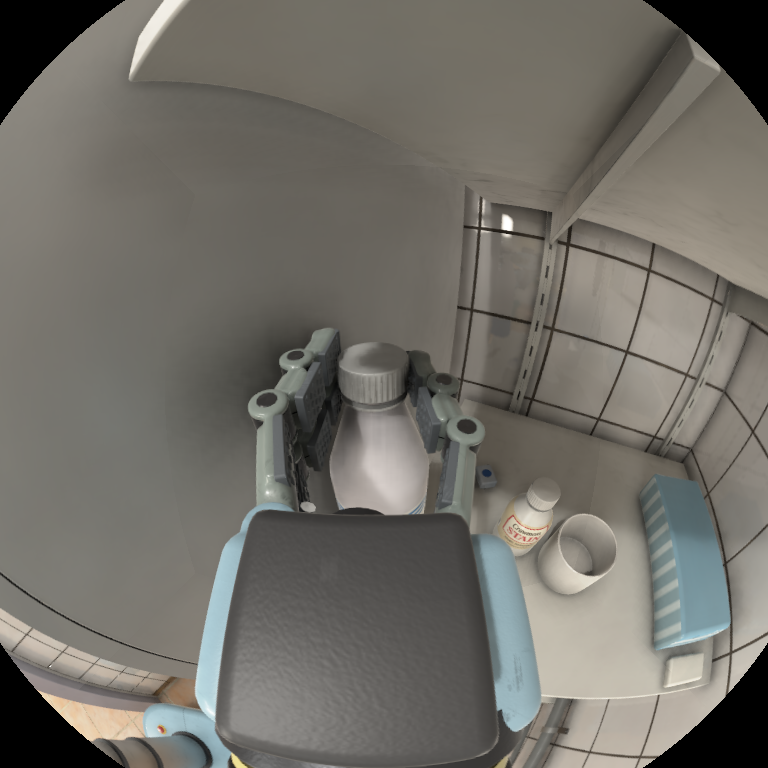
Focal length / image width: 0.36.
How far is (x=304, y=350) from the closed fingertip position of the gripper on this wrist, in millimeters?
41

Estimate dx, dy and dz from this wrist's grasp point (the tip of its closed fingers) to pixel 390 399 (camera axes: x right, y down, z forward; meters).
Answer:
(0.009, 0.013, -0.014)

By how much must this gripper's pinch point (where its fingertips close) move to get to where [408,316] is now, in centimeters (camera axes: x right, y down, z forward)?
(3.1, -6.3, 13.1)

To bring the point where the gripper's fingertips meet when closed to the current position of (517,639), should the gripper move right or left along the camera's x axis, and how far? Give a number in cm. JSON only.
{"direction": "right", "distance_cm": 3.0}

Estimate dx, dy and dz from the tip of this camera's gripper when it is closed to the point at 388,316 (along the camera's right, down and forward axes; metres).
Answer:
(0.010, -0.053, 0.092)

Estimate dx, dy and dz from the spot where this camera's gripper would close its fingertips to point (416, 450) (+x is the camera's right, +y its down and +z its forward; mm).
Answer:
(24, 44, 11)

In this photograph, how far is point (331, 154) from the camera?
119 mm

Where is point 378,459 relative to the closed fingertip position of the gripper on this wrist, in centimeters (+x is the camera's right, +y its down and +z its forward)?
(0.3, 4.6, -0.2)

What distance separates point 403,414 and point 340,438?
0.039m

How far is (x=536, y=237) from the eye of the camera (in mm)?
375

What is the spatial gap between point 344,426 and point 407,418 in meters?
0.035

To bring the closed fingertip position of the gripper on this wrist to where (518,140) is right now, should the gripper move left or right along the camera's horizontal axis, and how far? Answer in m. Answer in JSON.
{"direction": "right", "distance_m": 0.071}

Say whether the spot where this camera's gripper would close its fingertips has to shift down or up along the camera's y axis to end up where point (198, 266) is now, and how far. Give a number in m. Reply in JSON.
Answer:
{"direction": "up", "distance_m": 0.040}

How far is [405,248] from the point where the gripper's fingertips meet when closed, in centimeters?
14.6

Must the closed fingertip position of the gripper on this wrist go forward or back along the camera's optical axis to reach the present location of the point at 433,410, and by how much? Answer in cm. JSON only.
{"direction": "back", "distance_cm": 3.7}

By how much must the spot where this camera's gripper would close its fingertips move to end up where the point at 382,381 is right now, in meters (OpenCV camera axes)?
(0.005, 0.005, -0.020)

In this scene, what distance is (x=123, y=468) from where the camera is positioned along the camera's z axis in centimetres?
7.1

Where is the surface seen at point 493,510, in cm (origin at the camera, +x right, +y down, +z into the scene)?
(15.7, 18.2, 35.2)

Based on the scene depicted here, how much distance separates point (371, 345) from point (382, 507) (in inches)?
3.68

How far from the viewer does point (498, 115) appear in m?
0.066
